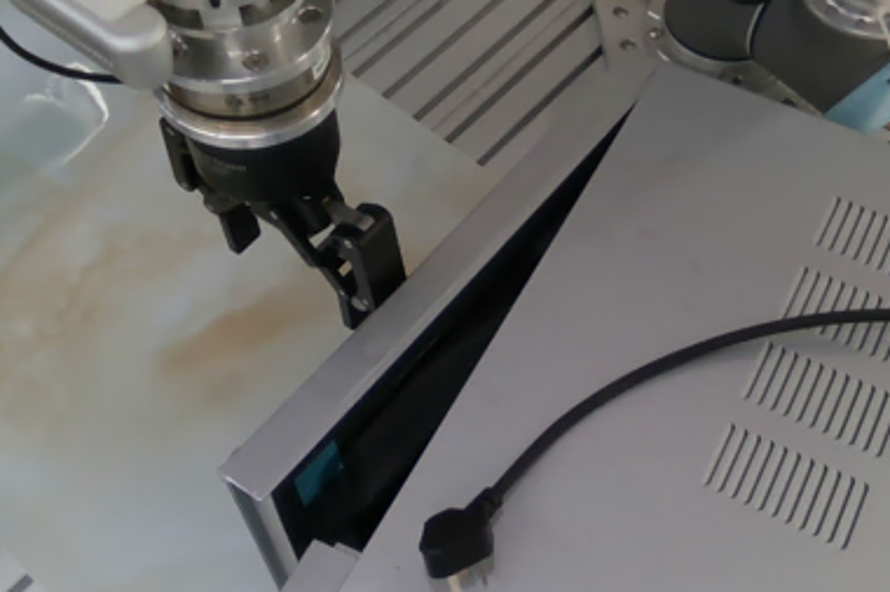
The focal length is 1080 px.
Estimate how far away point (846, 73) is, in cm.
86.7
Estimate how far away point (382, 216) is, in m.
0.548
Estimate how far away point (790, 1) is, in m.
0.887
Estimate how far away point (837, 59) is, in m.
0.861
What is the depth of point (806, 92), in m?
0.913
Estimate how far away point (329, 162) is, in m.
0.539
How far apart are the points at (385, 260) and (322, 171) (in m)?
0.058
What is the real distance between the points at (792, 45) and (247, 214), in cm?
49.7
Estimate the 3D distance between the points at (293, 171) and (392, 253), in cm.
7.3
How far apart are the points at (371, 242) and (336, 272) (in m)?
0.041
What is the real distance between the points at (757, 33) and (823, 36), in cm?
7.8
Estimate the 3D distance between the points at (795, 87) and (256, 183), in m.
0.568
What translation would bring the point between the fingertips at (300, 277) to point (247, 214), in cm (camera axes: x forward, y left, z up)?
-0.5, 3.1, 3.7
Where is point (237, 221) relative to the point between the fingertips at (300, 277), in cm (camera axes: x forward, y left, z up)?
-0.9, 3.6, 3.2
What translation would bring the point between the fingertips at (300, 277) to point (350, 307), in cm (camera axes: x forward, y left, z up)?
-3.8, -3.5, -2.1
